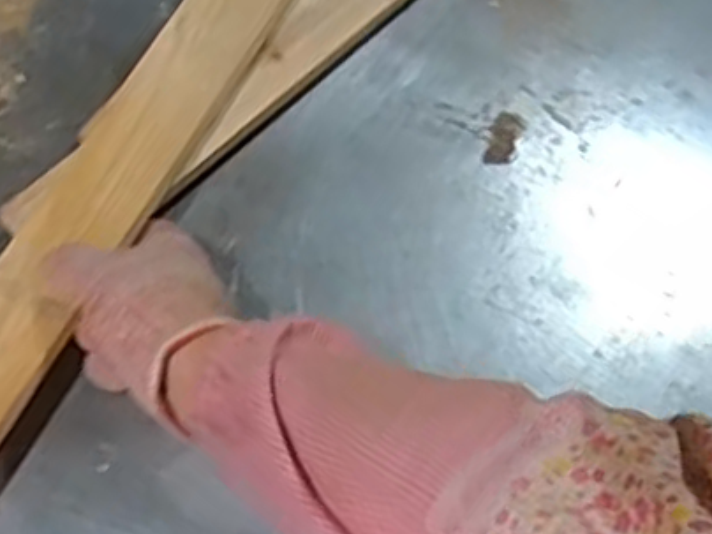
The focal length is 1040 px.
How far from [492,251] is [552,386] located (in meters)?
0.090

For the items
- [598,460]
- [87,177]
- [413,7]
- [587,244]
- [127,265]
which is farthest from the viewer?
[413,7]

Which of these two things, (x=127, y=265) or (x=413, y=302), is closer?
(x=127, y=265)

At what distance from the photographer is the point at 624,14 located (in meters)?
0.725

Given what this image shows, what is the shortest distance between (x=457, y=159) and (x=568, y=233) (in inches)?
3.30

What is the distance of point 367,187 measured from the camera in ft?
2.173

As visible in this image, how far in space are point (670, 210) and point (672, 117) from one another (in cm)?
7.0

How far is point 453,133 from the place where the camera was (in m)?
0.680

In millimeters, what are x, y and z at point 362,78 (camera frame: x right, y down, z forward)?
(4, -126, 696)

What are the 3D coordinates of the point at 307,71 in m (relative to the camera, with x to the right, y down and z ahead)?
(-0.032, -0.126, 0.669)

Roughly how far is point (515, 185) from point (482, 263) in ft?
0.194

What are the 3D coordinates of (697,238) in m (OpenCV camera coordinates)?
(0.208, -0.017, 0.657)

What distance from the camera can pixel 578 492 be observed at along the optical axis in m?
0.348

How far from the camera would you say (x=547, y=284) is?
2.104 ft

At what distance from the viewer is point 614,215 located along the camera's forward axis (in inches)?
26.10

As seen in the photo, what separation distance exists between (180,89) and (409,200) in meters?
0.159

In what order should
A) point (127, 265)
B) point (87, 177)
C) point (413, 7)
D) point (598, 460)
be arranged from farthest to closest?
point (413, 7), point (87, 177), point (127, 265), point (598, 460)

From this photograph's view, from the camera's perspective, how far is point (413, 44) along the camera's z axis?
71.1cm

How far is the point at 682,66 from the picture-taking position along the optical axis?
2.331 feet

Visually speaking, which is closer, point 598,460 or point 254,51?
point 598,460

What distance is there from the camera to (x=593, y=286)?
643 mm

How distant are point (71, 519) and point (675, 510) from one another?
1.182 feet

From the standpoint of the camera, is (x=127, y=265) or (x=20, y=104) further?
(x=20, y=104)
